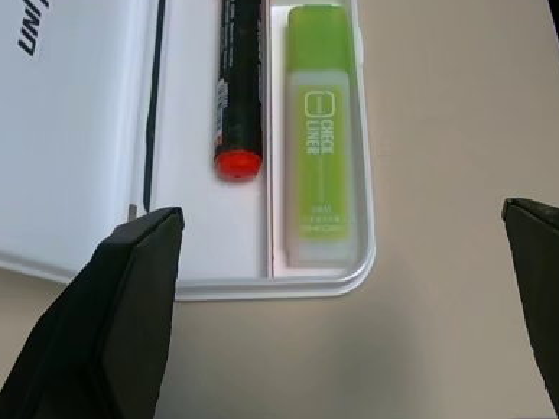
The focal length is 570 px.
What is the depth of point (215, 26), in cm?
24.9
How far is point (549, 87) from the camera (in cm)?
24.4
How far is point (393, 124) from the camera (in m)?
0.235
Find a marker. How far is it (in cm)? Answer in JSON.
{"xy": [239, 110], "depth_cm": 21.9}
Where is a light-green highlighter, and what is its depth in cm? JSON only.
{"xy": [319, 55], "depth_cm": 23.8}
